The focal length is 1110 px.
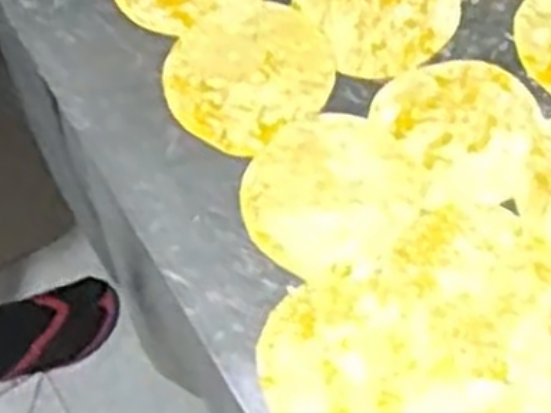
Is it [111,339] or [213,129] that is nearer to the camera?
[213,129]

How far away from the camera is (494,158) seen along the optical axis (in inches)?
21.07

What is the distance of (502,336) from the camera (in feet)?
1.64

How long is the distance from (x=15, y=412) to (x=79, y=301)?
0.467 feet

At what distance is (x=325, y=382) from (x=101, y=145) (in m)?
0.16

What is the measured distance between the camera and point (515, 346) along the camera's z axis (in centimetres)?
49.7

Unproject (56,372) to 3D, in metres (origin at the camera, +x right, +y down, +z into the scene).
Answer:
(-0.253, 0.192, 1.343)

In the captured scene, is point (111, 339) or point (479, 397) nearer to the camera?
point (479, 397)

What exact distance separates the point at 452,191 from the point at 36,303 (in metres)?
0.86

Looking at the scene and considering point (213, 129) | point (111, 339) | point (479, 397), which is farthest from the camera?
point (111, 339)

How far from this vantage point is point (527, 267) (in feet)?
1.68

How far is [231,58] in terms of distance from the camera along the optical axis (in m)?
0.56

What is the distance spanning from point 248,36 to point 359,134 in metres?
0.08

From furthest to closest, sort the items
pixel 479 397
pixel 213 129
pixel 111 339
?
pixel 111 339 → pixel 213 129 → pixel 479 397

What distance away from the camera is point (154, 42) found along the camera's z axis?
22.42 inches

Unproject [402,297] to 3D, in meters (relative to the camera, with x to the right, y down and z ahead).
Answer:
(0.059, 0.042, 0.510)

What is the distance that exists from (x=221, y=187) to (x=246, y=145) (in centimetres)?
2.5

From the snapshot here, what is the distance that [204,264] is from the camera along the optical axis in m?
0.53

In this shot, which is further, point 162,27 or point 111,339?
point 111,339

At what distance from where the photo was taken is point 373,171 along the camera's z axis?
0.54m

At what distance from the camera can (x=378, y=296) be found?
512 mm

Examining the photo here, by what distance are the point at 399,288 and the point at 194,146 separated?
12.2cm

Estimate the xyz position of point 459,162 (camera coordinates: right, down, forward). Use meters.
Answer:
(0.090, -0.021, 0.536)
